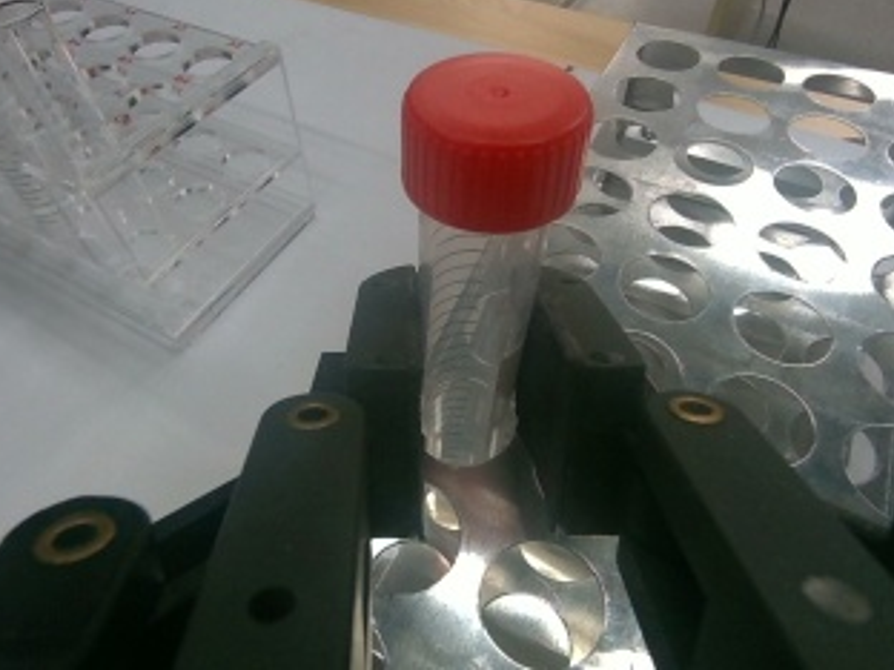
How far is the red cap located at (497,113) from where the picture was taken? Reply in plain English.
The red cap located at (497,113) has a depth from the camera of 5.9 centimetres.
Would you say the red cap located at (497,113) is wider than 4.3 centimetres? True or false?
false
